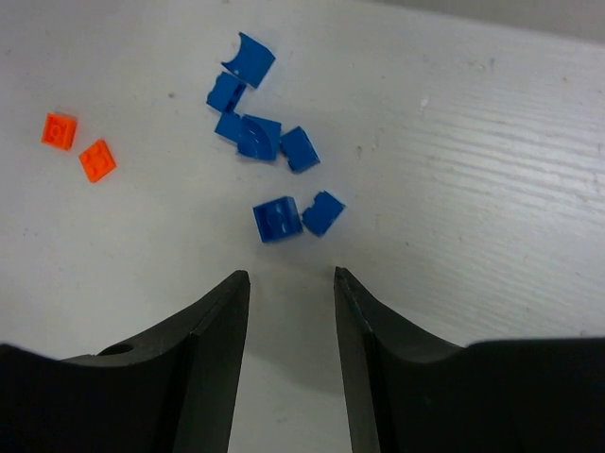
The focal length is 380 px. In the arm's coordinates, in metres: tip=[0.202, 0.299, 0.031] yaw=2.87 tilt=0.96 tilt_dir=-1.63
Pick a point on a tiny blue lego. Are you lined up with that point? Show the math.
Tiny blue lego: pixel (278, 221)
Going straight down, the gripper lands at: (298, 275)
Offset right in the picture: about -0.006 m
Offset up in the picture: about 0.022 m
Picture right, in the arm's axes = (cos(yaw), sin(yaw)) = (cos(2.87), sin(2.87)) = (-0.963, 0.268)
Picture up, in the arm's axes = (-sin(yaw), cos(yaw)) = (-0.268, -0.963)
Move = offset right * picture right + offset up * picture up = -0.006 * (-0.963, 0.268) + 0.022 * (-0.268, -0.963) = (0.000, -0.023) m
New position = tip + move = (0.202, 0.299) + (0.000, -0.023) = (0.202, 0.276) m
Distance to move = sqrt(0.000^2 + (-0.023)^2) = 0.023 m
Lined up (within 0.02 m)? 0.023 >= 0.02, so no
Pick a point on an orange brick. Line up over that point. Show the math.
Orange brick: pixel (97, 160)
Going straight down, the gripper lands at: (298, 275)
Offset right in the picture: about -0.102 m
Offset up in the picture: about 0.056 m
Picture right, in the arm's axes = (cos(yaw), sin(yaw)) = (cos(2.87), sin(2.87)) = (-0.963, 0.268)
Picture up, in the arm's axes = (-sin(yaw), cos(yaw)) = (-0.268, -0.963)
Move = offset right * picture right + offset up * picture up = -0.102 * (-0.963, 0.268) + 0.056 * (-0.268, -0.963) = (0.083, -0.081) m
New position = tip + move = (0.202, 0.299) + (0.083, -0.081) = (0.285, 0.218) m
Distance to move = sqrt(0.083^2 + (-0.081)^2) = 0.116 m
Lined up before the move (within 0.02 m)? 0.116 >= 0.02, so no
